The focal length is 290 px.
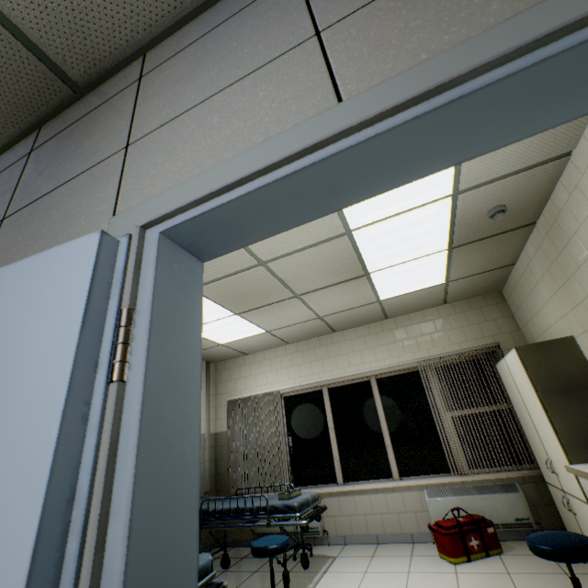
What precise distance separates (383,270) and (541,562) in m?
3.57

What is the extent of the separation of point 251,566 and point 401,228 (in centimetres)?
496

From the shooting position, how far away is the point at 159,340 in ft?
2.46

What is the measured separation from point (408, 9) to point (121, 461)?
131 centimetres

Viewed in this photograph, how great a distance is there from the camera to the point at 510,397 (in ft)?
13.4

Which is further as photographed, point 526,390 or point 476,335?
point 476,335

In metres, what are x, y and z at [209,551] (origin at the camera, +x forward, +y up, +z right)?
(5.03, -4.41, -1.45)

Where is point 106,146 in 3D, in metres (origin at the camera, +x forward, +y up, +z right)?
(1.26, 0.63, -0.80)

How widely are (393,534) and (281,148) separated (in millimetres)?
5481

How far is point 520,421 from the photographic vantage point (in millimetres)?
3971

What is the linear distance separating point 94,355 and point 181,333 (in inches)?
8.2

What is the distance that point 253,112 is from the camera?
2.98 feet

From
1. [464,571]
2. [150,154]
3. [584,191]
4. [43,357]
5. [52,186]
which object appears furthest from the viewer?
[464,571]

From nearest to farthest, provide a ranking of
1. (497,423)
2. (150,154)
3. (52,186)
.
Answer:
1. (150,154)
2. (52,186)
3. (497,423)

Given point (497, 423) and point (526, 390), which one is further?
point (497, 423)

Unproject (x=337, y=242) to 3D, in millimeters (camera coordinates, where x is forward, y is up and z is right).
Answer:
(3113, 550, 462)

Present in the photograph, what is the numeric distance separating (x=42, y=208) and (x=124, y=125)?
1.67 ft

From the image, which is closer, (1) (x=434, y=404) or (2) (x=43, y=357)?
(2) (x=43, y=357)

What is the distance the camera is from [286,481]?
5117 mm

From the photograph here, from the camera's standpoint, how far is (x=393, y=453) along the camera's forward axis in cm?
481

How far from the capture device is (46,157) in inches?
59.4

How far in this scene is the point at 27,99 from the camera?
62.7 inches

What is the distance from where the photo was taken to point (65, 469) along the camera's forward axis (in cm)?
58
